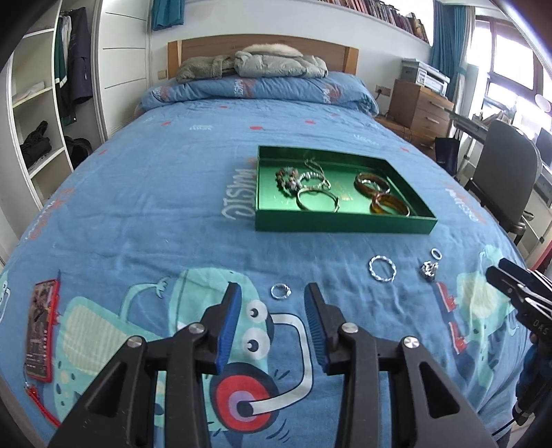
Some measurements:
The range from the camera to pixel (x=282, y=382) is 0.156 m.
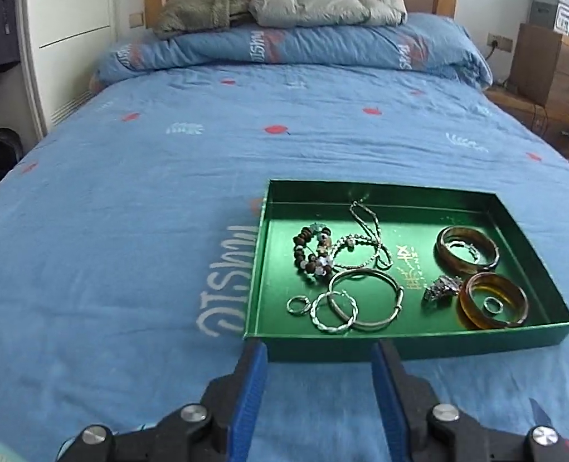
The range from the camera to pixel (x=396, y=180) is 0.473 m.
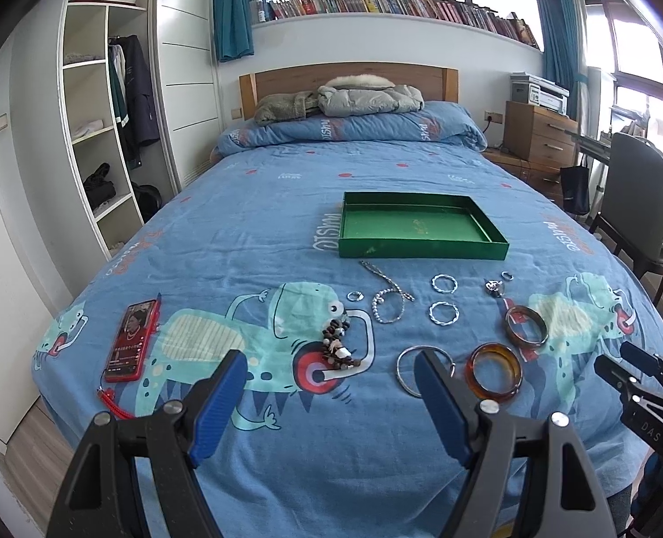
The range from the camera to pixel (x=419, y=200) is 0.585 m.
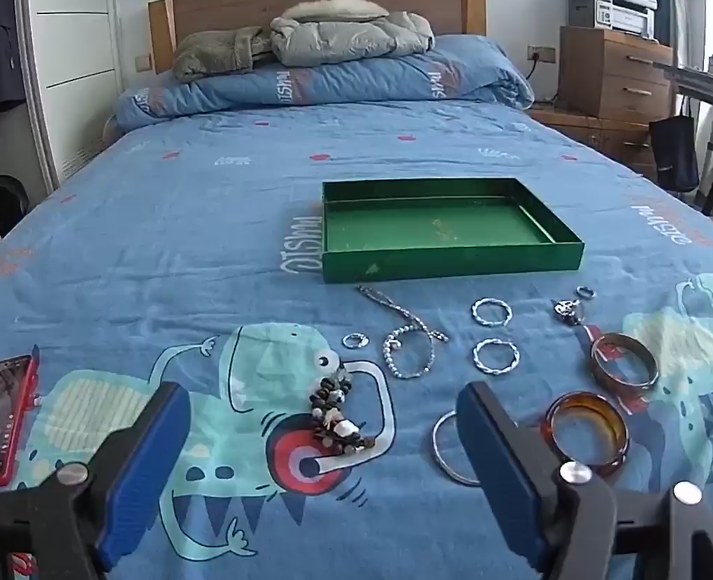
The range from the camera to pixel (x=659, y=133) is 1.531 m.
